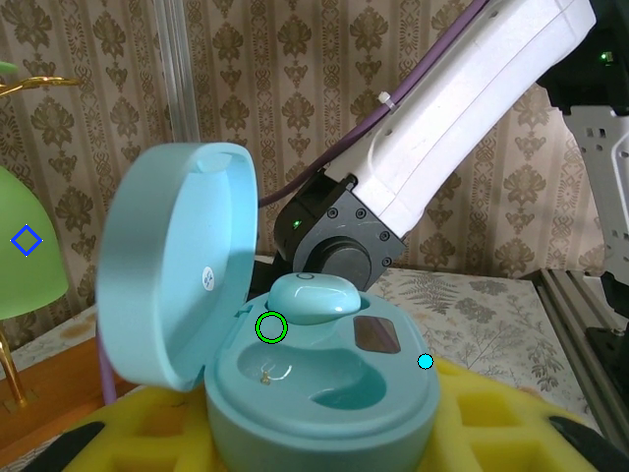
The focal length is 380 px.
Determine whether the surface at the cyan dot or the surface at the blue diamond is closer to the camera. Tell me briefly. Looks like the surface at the cyan dot.
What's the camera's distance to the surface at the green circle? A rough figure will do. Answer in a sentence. It's roughly 3 inches from the lens.
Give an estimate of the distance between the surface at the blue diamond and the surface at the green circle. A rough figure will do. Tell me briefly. 11 inches or so.
